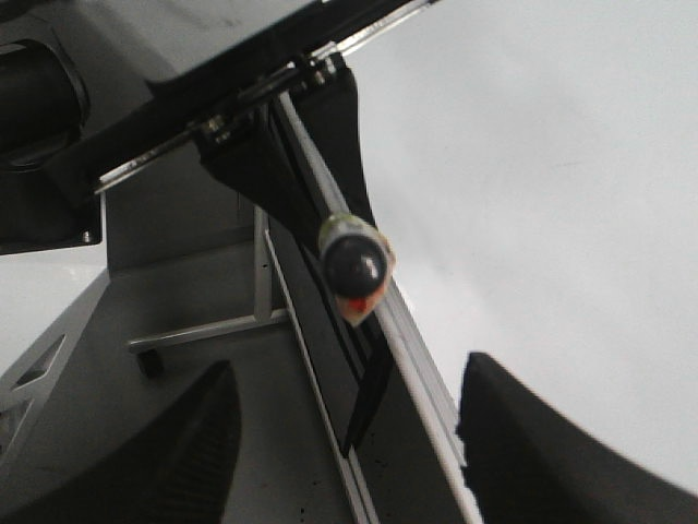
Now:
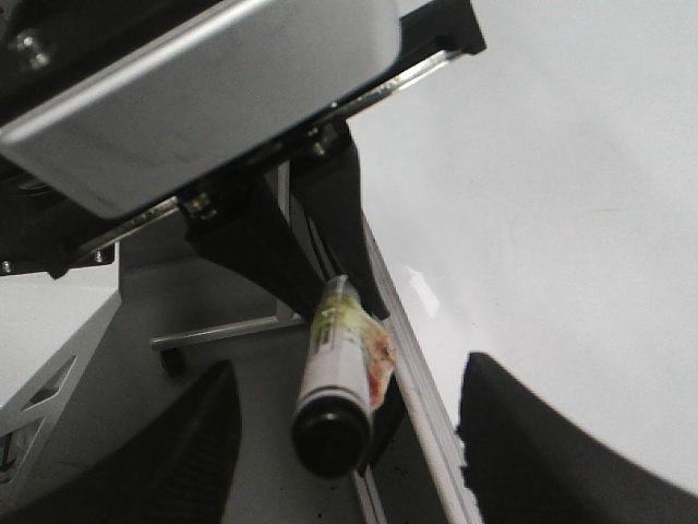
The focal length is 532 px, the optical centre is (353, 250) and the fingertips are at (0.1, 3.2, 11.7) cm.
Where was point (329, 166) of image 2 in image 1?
[331, 89]
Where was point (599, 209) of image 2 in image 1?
[561, 165]
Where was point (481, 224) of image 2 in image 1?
[456, 187]
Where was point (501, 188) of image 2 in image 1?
[472, 152]
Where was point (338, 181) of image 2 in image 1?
[339, 104]
